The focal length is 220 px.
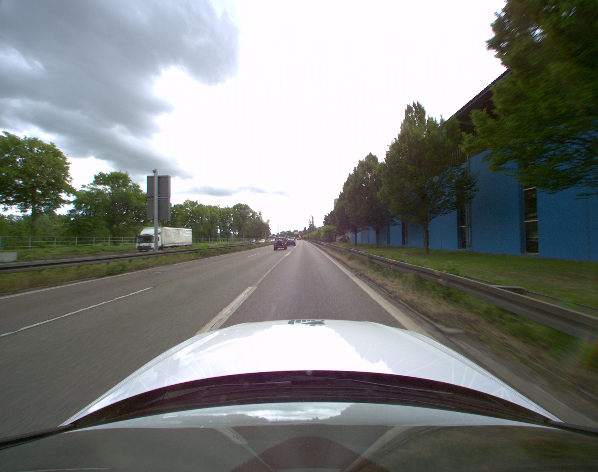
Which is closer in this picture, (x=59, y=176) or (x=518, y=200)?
(x=518, y=200)

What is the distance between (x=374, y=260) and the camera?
8932 millimetres

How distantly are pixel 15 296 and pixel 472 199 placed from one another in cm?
2802

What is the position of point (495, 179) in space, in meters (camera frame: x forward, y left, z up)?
(17.99, -15.44, 4.38)

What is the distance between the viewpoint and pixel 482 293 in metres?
3.65

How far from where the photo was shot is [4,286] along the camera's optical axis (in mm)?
6693

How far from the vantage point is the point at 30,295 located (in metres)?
6.53

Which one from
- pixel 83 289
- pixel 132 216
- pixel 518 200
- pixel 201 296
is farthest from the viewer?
pixel 132 216

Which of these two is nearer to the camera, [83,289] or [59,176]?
[83,289]

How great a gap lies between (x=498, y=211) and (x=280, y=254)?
60.1 ft

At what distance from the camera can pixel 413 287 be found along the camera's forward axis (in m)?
5.63

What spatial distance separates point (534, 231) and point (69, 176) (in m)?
45.3

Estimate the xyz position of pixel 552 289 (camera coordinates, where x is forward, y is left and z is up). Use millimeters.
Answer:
(5853, -6532, -1413)

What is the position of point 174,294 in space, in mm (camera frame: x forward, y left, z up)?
(6187, 3562, -1646)

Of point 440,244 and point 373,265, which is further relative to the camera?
point 440,244

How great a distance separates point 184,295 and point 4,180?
104 feet

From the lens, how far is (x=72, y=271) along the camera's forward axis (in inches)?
357

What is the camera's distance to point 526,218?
15897 mm

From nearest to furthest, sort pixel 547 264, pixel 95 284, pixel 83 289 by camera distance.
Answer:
1. pixel 83 289
2. pixel 95 284
3. pixel 547 264

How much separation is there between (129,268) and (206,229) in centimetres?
5730

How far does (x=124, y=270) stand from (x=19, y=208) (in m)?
29.4

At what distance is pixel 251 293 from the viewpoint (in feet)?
20.8

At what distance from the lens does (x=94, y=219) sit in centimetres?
3122
